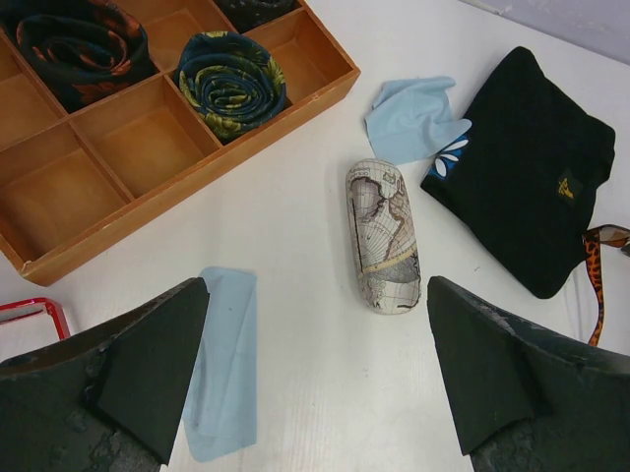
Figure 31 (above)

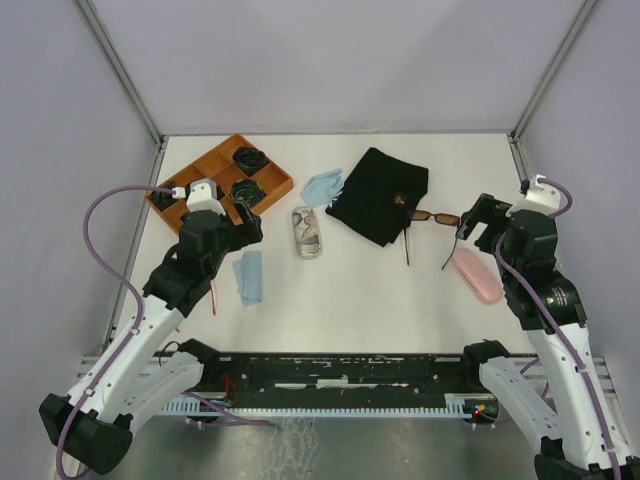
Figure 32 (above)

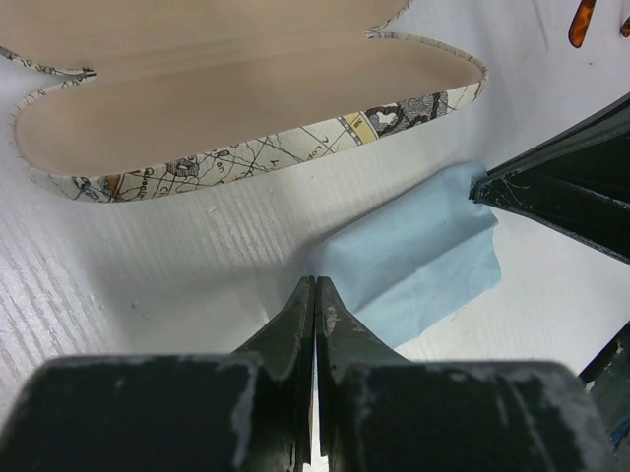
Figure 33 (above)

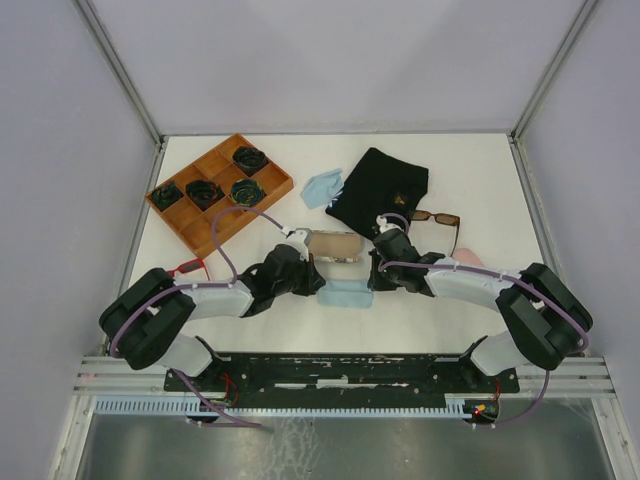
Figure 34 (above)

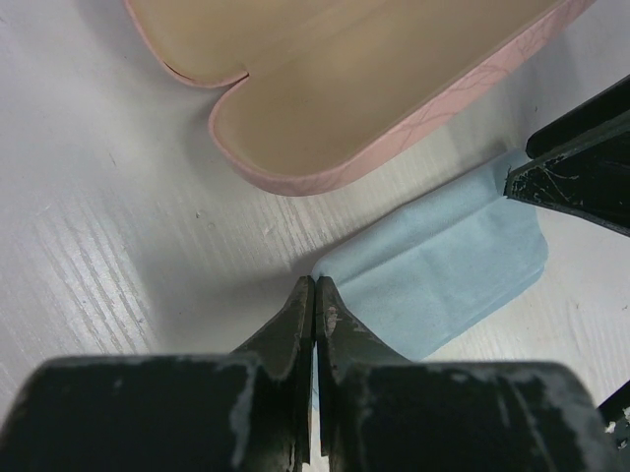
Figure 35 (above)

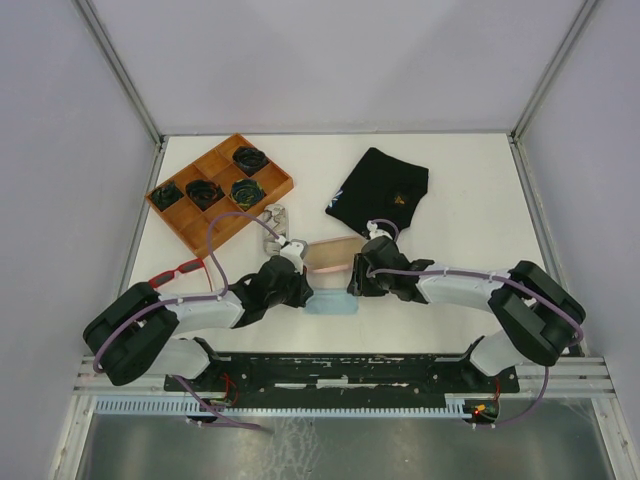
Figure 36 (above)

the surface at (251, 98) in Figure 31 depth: 13.8in
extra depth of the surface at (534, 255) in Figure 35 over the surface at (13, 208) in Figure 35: 2.9in
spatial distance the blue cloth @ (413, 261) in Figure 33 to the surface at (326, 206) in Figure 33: 2.2in
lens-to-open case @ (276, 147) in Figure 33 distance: 4.1in
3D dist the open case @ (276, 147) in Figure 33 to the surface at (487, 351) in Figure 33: 7.6in
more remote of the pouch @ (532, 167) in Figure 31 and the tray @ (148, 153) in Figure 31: The pouch
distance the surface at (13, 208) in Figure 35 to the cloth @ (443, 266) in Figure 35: 6.3in
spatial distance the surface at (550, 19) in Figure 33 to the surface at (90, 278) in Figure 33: 11.6in
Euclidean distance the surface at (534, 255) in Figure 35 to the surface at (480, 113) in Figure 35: 3.0in
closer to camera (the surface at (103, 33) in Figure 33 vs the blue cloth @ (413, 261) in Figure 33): The surface at (103, 33) in Figure 33
